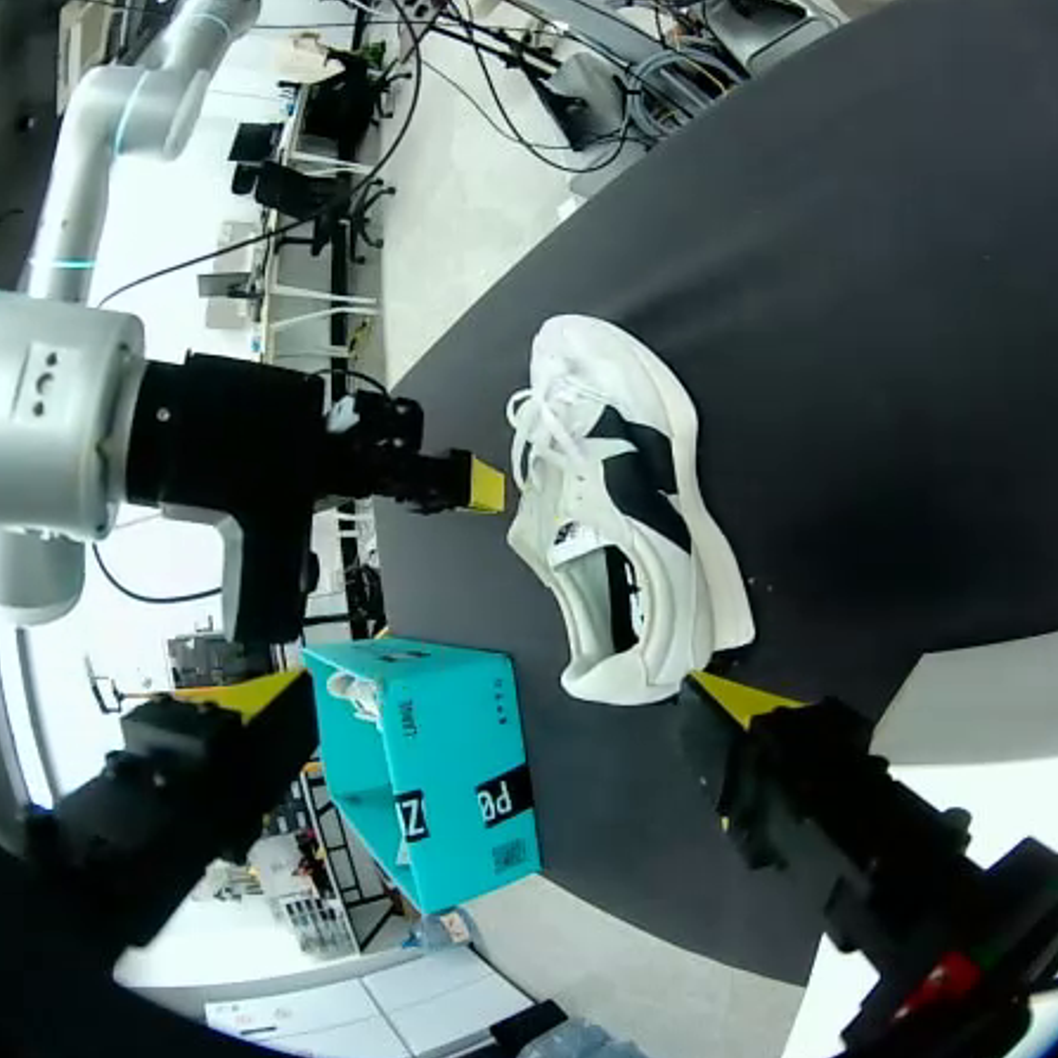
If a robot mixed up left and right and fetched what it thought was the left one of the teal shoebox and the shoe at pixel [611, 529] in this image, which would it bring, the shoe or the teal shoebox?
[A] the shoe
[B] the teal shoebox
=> [A]
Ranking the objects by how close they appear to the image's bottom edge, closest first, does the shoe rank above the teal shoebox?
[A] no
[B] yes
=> [A]
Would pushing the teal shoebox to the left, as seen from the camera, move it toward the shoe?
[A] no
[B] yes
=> [A]
